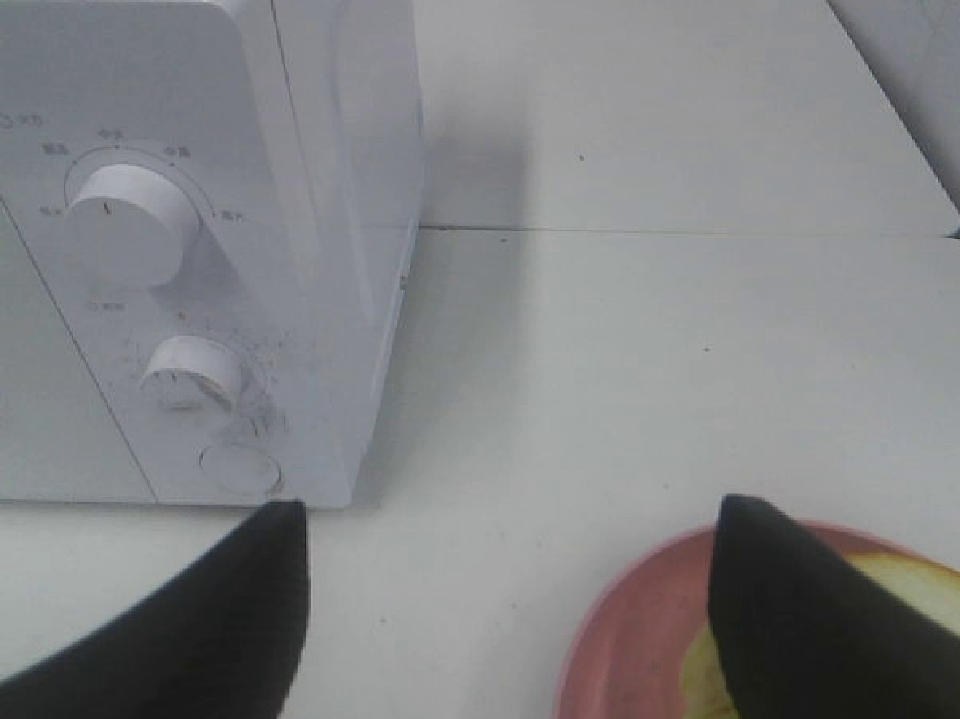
How far is the fingertip position from the plate located at [638, 675]? I need it in centimetres.
=> Around 24.5 cm.
